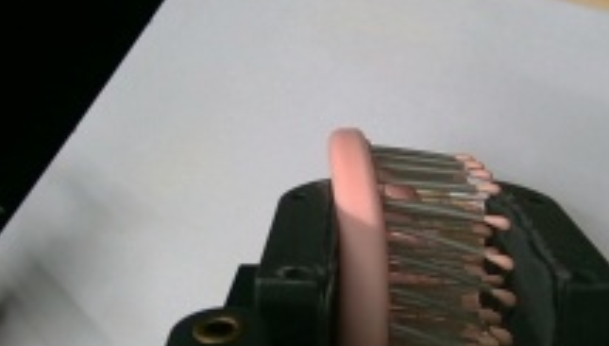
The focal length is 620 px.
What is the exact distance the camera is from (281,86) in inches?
18.77

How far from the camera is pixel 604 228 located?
31.3cm

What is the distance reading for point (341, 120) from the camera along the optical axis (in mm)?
434

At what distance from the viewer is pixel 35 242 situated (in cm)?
55.1

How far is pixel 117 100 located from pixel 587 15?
402 mm

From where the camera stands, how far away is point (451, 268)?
9.9 cm

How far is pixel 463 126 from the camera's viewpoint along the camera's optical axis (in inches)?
15.01

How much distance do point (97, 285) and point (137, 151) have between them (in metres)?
0.115

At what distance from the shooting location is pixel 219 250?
44.3 centimetres

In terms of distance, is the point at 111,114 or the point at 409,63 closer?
the point at 409,63

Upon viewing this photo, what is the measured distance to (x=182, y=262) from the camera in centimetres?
45.5

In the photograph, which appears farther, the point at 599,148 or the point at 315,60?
the point at 315,60

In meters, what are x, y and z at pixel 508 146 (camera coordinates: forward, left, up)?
(0.360, -0.122, 0.016)

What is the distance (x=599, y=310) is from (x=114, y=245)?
0.467 m

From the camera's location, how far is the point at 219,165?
1.561 feet

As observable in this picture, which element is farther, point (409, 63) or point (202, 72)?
point (202, 72)

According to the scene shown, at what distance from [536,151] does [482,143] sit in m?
0.033

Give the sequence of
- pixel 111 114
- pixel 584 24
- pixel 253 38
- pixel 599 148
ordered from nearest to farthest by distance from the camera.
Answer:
pixel 599 148 < pixel 584 24 < pixel 253 38 < pixel 111 114

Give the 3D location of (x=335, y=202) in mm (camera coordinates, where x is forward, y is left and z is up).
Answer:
(98, -5, -5)

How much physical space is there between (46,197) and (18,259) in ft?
0.193

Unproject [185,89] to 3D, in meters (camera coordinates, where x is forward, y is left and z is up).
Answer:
(0.532, 0.100, 0.071)

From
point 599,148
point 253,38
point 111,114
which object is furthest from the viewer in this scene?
point 111,114

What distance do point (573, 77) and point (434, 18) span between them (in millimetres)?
111
